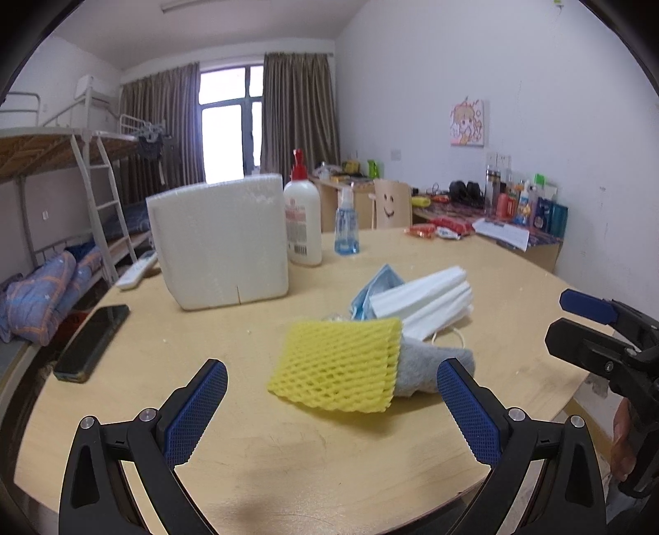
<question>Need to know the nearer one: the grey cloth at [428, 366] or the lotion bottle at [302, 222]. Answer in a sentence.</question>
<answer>Comparing how far the grey cloth at [428, 366] and the lotion bottle at [302, 222] are from the camera, the nearer is the grey cloth.</answer>
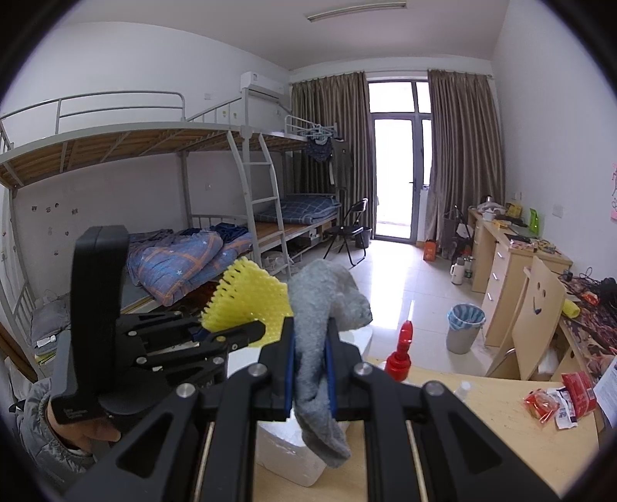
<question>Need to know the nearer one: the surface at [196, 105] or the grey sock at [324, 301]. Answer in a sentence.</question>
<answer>Comparing how far the surface at [196, 105] and the grey sock at [324, 301] are from the camera, the nearer is the grey sock at [324, 301].</answer>
